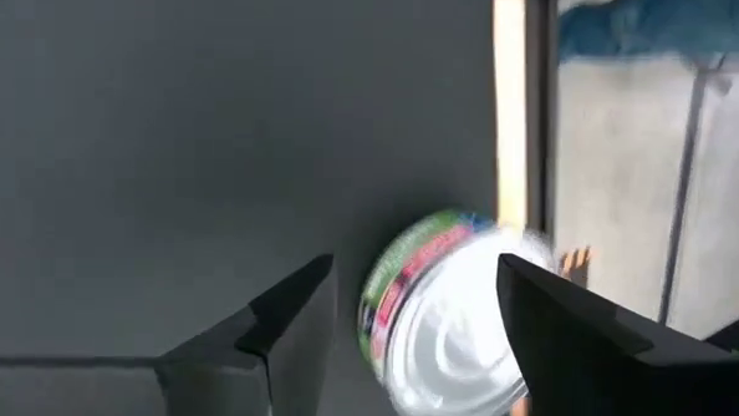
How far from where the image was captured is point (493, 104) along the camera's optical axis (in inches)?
6.91

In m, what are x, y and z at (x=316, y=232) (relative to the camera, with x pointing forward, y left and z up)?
(0.155, 0.020, -0.009)

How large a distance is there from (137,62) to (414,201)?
4.31 inches

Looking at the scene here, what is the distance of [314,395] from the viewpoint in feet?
0.28

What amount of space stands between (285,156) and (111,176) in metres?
0.05

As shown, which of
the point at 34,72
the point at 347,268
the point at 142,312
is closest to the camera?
the point at 34,72

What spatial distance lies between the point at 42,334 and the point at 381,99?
0.444 feet

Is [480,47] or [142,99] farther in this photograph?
[480,47]

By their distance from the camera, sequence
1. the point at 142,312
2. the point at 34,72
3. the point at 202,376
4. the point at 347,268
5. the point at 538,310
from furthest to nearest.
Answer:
1. the point at 347,268
2. the point at 142,312
3. the point at 34,72
4. the point at 538,310
5. the point at 202,376

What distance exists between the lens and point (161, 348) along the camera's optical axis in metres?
0.14

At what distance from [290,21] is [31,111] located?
0.08 metres

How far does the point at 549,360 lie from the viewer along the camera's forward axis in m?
0.08

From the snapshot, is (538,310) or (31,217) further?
(31,217)

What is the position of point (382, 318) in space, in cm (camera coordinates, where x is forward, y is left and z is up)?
(14.9, -0.5, -4.1)

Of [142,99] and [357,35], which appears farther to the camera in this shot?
[357,35]

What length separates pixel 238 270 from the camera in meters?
0.15

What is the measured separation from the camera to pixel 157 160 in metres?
0.13

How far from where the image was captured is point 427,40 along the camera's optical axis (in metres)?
0.15

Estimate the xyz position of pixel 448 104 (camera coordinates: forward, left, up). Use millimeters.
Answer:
(166, -33, 43)

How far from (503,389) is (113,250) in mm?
165

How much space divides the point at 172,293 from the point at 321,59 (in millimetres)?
95

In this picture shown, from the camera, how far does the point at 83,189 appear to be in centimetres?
12.0

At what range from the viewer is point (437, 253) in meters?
0.15
